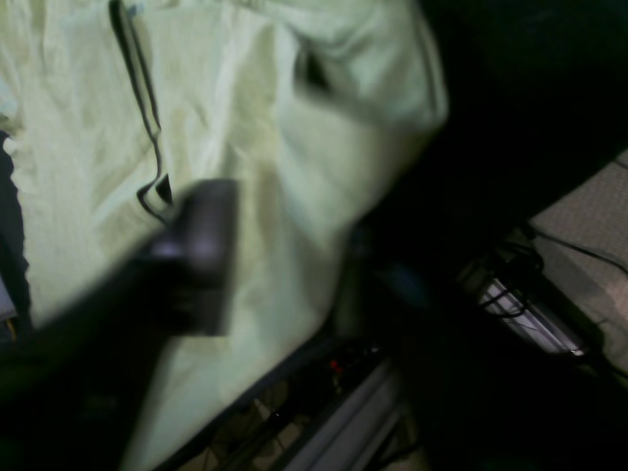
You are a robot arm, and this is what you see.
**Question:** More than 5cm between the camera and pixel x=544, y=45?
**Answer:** Yes.

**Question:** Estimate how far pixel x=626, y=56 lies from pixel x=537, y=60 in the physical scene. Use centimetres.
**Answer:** 1.6cm.

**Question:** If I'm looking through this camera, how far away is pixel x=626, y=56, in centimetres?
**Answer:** 8.3cm.

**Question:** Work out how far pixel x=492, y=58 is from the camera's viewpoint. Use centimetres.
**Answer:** 9.5cm.

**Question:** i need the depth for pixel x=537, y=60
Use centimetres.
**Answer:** 9.1cm.

